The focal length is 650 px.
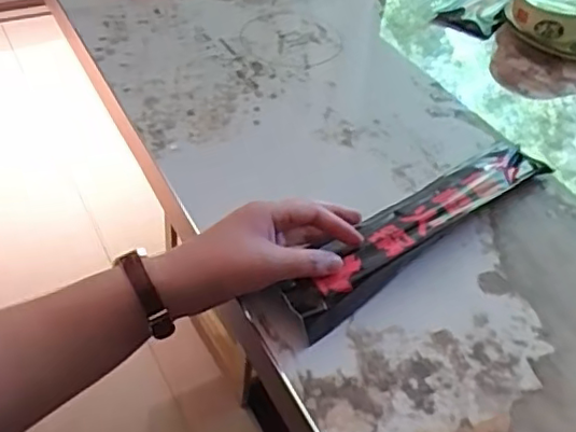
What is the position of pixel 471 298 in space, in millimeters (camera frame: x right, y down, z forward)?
(138, 62, 508)

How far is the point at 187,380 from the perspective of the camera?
1.278 metres

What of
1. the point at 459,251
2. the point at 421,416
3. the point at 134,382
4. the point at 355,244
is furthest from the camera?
the point at 134,382

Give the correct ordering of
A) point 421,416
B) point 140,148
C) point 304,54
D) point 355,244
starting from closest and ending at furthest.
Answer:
1. point 421,416
2. point 355,244
3. point 140,148
4. point 304,54

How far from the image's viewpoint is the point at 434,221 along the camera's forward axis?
1.737 feet

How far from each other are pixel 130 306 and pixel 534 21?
58.0 centimetres

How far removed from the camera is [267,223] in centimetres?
46.3

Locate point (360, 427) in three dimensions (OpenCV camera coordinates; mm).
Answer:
(45, 132, 428)

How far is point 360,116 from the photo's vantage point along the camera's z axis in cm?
65.3

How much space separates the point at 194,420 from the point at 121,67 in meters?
0.785

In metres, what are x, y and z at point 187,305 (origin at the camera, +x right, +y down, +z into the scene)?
(-0.069, 0.061, 0.453)

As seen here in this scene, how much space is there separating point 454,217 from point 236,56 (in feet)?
1.037

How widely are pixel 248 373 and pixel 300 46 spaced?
71.7cm

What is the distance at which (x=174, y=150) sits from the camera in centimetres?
60.0

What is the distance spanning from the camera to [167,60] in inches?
27.26

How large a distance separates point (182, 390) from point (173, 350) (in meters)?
0.077

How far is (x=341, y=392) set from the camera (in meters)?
0.443

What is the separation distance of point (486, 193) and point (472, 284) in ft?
0.286

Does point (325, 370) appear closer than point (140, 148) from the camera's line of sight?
Yes

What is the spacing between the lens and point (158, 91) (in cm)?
65.8

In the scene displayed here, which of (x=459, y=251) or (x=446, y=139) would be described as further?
(x=446, y=139)

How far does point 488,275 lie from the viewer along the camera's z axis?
1.730 ft

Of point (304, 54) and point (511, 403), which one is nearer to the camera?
point (511, 403)
